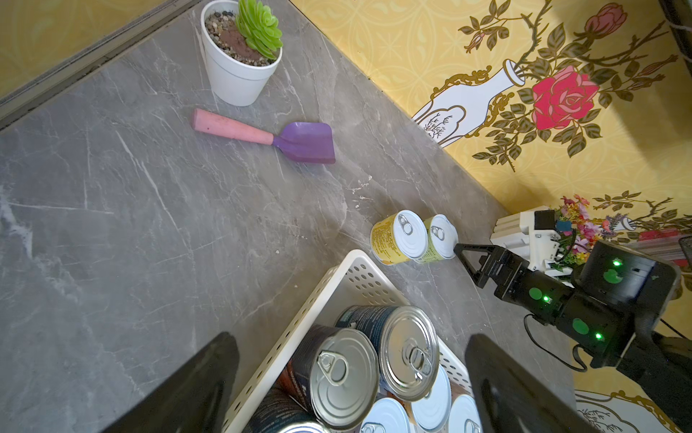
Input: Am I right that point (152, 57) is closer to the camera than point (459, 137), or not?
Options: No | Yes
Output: Yes
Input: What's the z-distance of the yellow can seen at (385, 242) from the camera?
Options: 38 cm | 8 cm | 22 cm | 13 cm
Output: 38 cm
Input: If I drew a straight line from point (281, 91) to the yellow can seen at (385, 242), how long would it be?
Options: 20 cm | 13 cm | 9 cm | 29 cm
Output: 29 cm
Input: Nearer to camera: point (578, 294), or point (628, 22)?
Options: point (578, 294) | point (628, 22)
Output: point (578, 294)
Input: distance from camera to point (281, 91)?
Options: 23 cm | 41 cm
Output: 41 cm
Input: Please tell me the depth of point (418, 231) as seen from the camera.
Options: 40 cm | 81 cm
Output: 40 cm
